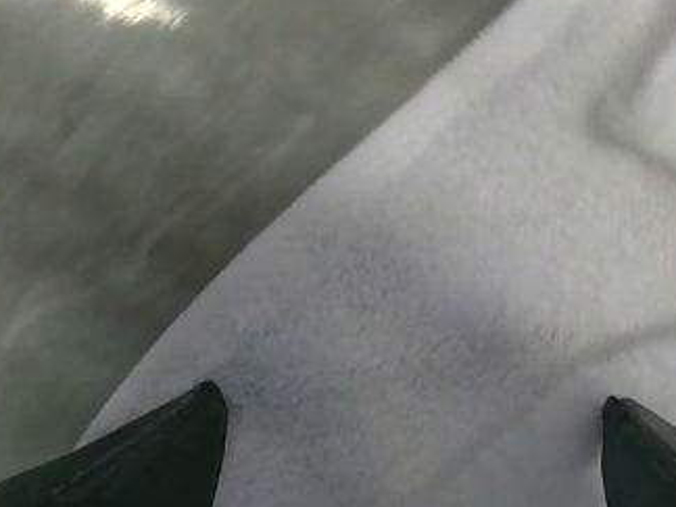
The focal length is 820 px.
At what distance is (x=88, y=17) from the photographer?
0.14m

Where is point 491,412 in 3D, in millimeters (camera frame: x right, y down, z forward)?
(32, 33, 167)

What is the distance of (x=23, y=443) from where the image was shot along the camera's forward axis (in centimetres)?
14.9

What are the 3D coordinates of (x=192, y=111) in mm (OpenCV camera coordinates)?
(-24, -24, 146)

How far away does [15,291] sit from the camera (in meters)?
0.14

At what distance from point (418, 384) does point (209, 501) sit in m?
0.05

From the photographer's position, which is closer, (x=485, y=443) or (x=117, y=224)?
(x=117, y=224)

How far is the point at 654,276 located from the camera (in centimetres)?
16.9

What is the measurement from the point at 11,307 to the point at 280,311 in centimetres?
4.6

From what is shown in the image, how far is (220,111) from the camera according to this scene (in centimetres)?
14.7

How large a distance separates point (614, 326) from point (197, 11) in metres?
0.10

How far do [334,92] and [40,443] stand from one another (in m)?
0.08

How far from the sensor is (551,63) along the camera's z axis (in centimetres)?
16.1

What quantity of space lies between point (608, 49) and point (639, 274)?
0.154 feet

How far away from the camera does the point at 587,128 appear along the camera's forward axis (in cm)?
16.4

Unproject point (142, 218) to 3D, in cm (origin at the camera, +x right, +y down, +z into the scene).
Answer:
(-3.3, -0.6, 14.7)

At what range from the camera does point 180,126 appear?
146 mm

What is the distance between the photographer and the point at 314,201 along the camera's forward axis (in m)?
0.15

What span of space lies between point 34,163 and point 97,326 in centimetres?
2.9

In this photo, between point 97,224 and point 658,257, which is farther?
point 658,257

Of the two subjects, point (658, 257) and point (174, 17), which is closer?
point (174, 17)
